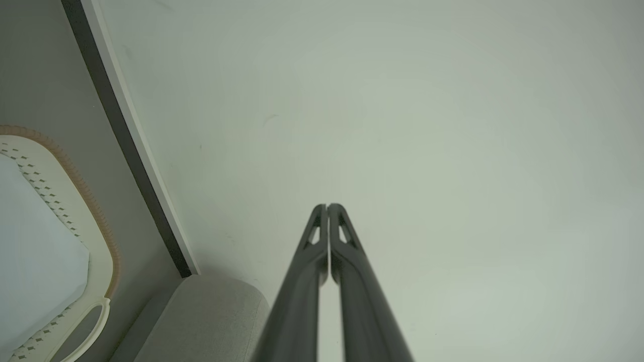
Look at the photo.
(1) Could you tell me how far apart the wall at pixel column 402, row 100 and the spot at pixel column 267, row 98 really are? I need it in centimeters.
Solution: about 28.3 centimeters
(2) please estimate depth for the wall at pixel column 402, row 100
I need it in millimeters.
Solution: about 510 millimeters
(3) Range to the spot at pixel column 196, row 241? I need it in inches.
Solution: about 30.0 inches
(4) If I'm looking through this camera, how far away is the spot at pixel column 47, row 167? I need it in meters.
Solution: about 0.317 meters
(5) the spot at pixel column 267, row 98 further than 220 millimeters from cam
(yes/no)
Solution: yes
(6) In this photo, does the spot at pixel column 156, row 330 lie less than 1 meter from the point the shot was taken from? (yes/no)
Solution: yes
